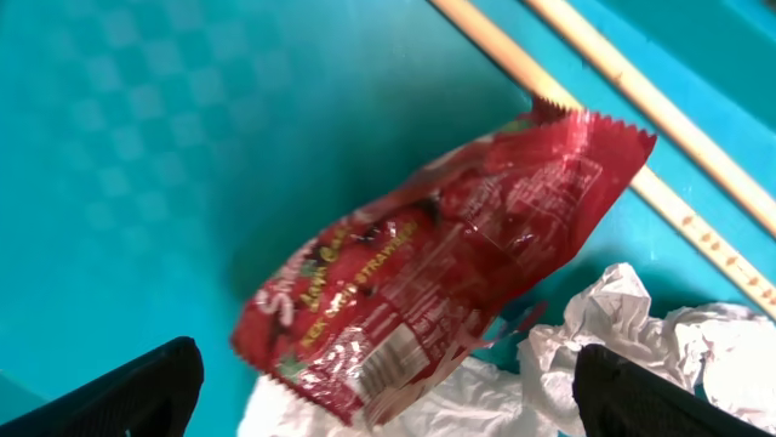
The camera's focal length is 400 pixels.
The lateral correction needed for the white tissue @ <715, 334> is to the right.
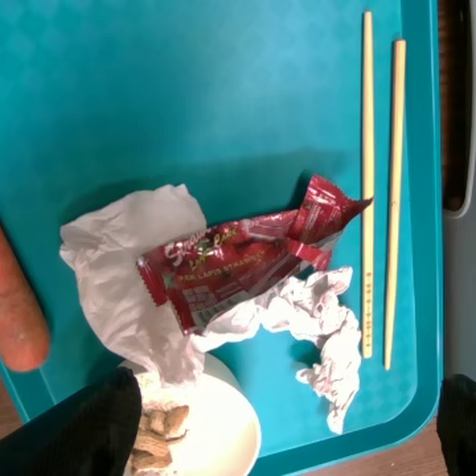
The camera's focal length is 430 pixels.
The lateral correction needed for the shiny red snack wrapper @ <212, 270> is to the left.
